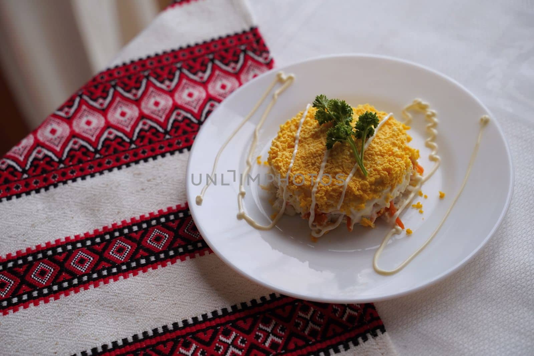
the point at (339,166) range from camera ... 48.2 cm
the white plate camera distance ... 48.3 cm
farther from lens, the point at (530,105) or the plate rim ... the point at (530,105)
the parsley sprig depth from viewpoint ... 47.9 cm
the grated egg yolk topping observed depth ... 48.3 cm
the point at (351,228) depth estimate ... 48.5 cm
